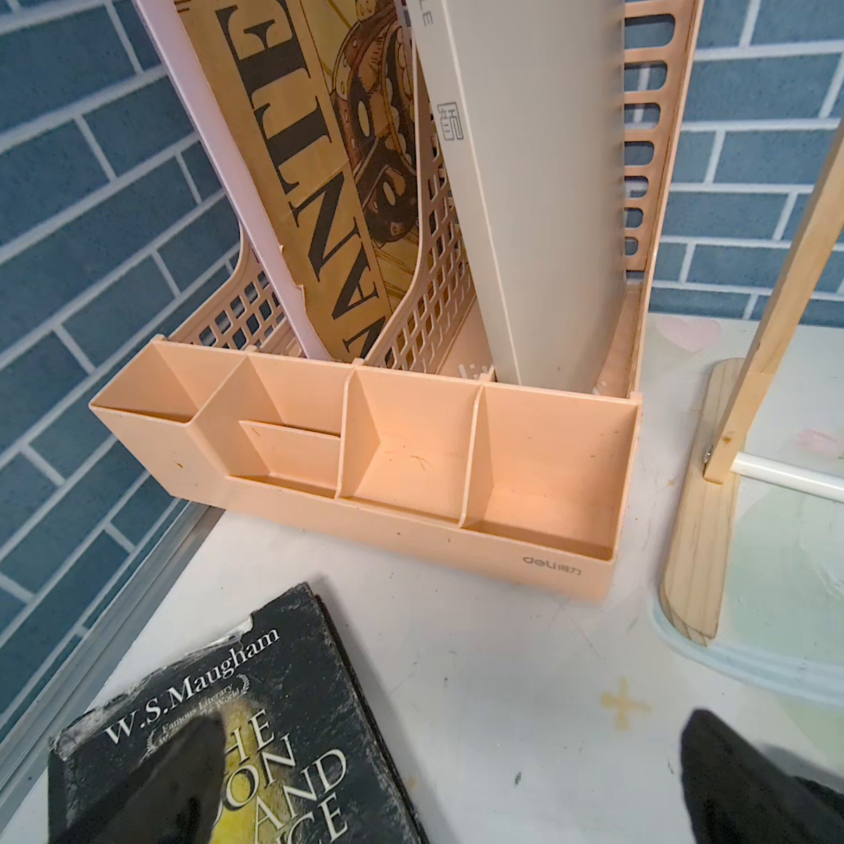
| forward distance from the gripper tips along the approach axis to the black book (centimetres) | 7 |
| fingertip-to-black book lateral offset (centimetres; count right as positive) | -7 |
